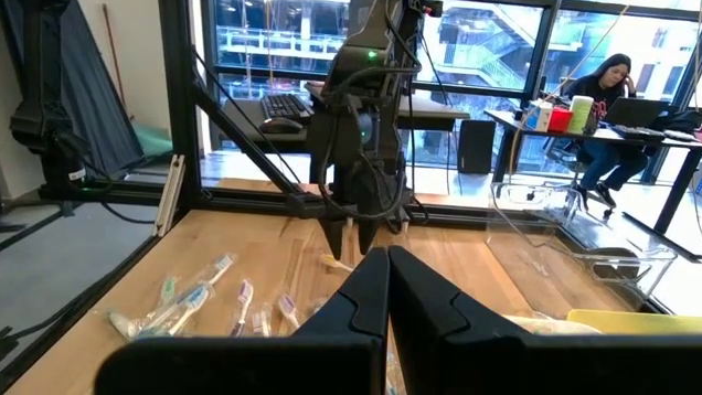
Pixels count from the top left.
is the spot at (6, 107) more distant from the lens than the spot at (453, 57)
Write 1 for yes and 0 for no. 0
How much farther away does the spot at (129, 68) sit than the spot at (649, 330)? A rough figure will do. Depth difference is 275 centimetres.
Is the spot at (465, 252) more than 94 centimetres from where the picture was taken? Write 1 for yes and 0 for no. 0
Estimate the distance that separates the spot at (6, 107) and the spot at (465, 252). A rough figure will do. roughly 279 centimetres
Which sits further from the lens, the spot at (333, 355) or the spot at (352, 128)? The spot at (352, 128), I'd say.
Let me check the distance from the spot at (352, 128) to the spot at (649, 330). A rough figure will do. Best guess: 40 centimetres.
